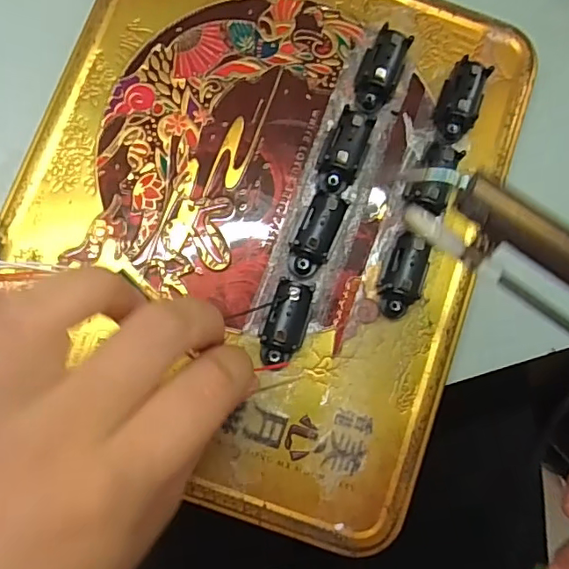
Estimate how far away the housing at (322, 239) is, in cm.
21.8
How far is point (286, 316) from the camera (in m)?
0.207
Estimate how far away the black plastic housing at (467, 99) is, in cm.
23.2
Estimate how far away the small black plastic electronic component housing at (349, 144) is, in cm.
22.3
